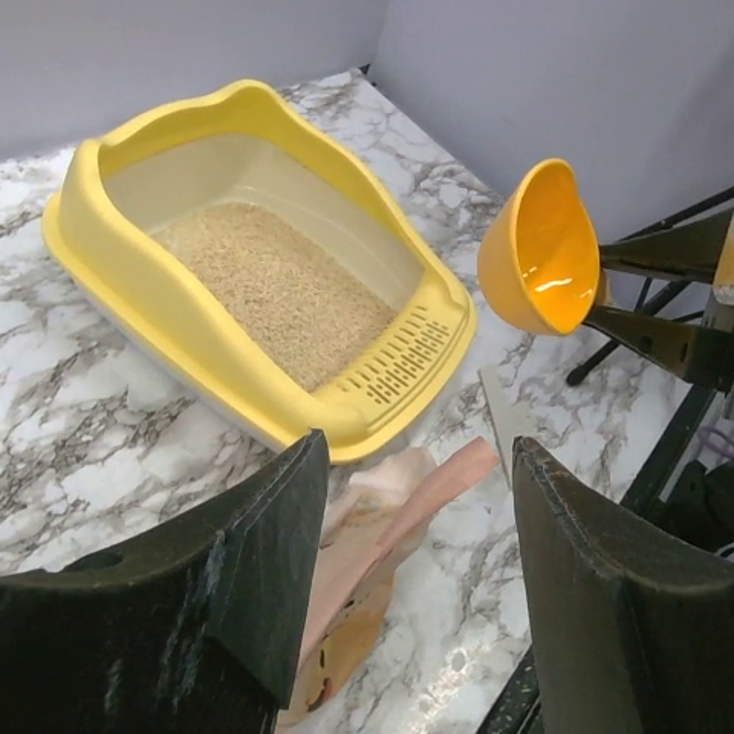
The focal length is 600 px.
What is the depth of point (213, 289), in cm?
60.1
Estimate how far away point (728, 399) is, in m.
0.222
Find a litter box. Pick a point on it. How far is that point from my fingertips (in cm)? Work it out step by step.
Where the fingertips would meet: pixel (418, 450), depth ≈ 14.9 cm
Litter box: pixel (170, 207), depth ≈ 63.0 cm
Ahead = object depth - fingertip depth = 63.0 - 14.9 = 48.1 cm
Right of the fingertips ≈ -28.4 cm
Down from the fingertips ≈ -19.6 cm
Straight-line distance = sqrt(ahead^2 + right^2 + down^2) = sqrt(48.1^2 + (-28.4)^2 + (-19.6)^2) = 59.2 cm
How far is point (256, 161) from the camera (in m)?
0.663
